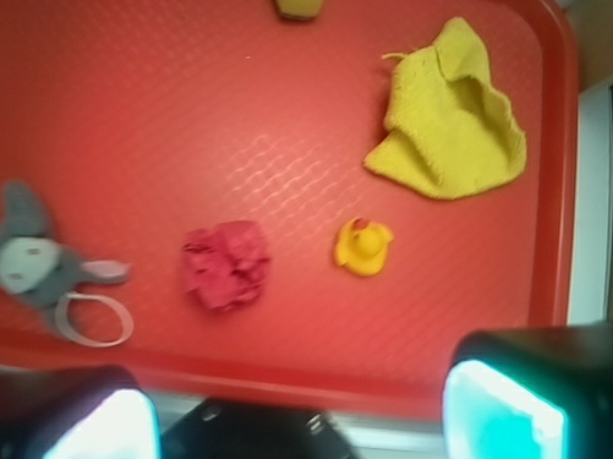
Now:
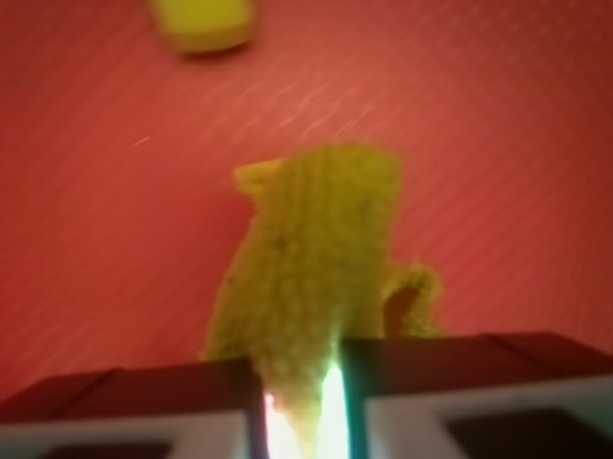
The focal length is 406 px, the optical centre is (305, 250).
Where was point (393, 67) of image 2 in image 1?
[390, 41]
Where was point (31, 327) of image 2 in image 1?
[144, 162]
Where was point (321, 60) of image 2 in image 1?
[352, 32]
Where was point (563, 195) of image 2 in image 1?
[489, 122]
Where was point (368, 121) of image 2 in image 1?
[376, 66]
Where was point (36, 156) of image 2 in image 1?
[183, 56]
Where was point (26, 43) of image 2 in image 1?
out of view
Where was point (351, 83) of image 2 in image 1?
[368, 46]
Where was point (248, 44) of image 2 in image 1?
[316, 20]
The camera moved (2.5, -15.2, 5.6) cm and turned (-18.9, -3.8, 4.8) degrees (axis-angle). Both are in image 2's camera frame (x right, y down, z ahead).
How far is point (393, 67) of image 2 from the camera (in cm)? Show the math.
Match in image 1: (390, 41)
Lens distortion: small
With the camera's turn undone = (390, 41) rotated by (18.9, 3.8, -4.8) degrees = (418, -190)
Disparity in y = -190 - 67 = -257 px
Pixels from centre = -190 - 250 = -440 px
Depth = (focal length * move down - pixels from centre * move ahead) / disparity = (406 * (-15.2) - (-440) * 5.6) / (-257) = (-6171.2 - (-2464)) / (-257) = -3707.2 / (-257) = 14.4 cm
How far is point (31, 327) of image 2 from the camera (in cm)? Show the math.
Match in image 1: (144, 162)
Lens distortion: too large to triangulate
Depth by eye ≈ 16.0 cm
